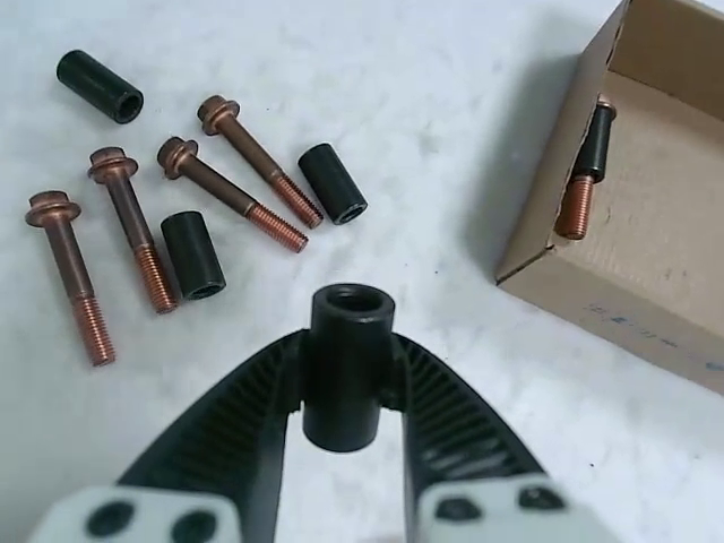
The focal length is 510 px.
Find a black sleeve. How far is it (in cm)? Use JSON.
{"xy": [348, 339], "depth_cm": 11.2}
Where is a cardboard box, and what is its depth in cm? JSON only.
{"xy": [635, 311], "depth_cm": 17.5}
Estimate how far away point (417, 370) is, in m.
0.116
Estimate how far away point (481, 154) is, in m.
0.234
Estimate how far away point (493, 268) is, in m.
0.215
